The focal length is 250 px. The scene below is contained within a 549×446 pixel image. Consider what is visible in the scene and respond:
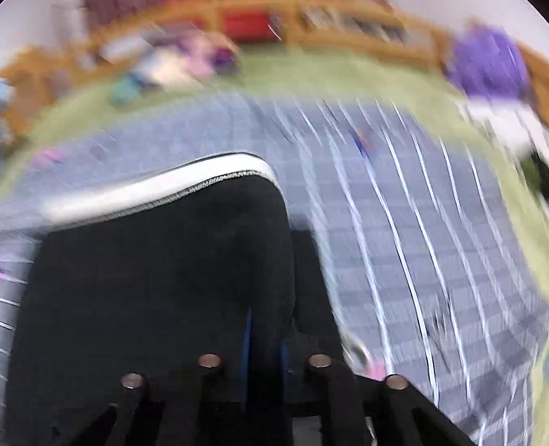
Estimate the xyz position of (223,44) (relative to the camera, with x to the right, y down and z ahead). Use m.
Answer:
(-0.133, -0.507, 0.568)

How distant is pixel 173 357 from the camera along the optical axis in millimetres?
117

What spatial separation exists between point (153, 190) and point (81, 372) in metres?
0.143

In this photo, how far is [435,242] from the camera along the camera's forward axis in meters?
0.240

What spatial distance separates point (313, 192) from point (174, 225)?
16.8 centimetres

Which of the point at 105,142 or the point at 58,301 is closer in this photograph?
the point at 58,301

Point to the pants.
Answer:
(162, 280)

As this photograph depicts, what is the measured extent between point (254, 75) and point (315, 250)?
534mm

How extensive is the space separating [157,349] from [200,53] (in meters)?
0.688

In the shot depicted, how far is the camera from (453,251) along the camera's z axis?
0.232m

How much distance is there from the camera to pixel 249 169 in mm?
175

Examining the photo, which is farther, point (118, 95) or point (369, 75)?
point (369, 75)

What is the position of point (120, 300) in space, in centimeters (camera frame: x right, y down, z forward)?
(-9.9, 4.8, 13.5)

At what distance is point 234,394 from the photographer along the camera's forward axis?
0.053 metres

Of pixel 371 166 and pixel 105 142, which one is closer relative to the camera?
pixel 371 166

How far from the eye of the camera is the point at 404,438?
0.034 meters

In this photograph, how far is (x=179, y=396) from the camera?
49 mm

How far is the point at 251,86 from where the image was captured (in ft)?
1.696
